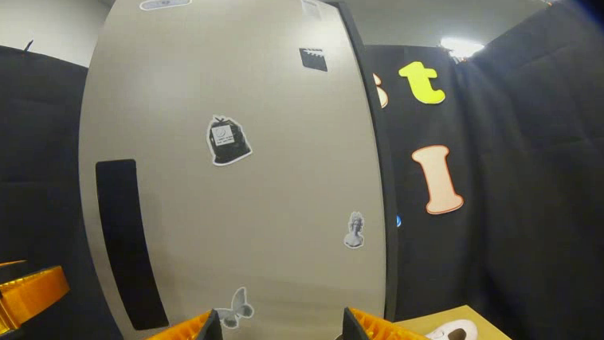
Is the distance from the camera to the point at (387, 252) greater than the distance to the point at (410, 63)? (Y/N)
N
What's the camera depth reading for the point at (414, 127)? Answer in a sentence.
The point at (414, 127) lies at roughly 95.4 centimetres from the camera.
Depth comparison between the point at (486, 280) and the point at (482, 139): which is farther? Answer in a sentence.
For the point at (486, 280) versus the point at (482, 139), the deeper object is the point at (482, 139).
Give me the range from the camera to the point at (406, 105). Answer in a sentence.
The point at (406, 105) is at a depth of 98.2 centimetres.
